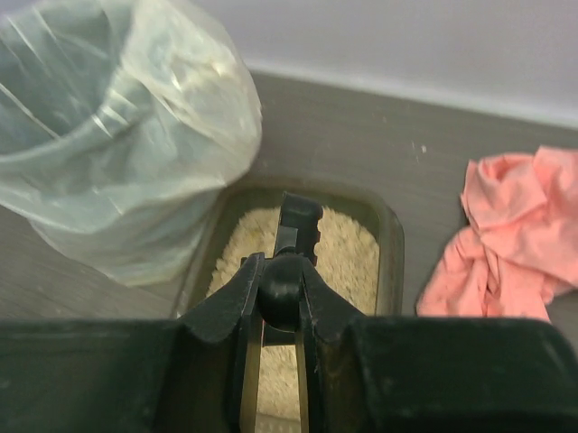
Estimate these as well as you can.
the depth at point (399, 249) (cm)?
44.3 cm
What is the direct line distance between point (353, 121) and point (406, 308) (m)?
0.332 m
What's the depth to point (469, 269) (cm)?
45.7 cm
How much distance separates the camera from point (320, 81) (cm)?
67.7 cm
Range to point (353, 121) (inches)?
24.3 in
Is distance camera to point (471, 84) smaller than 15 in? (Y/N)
N
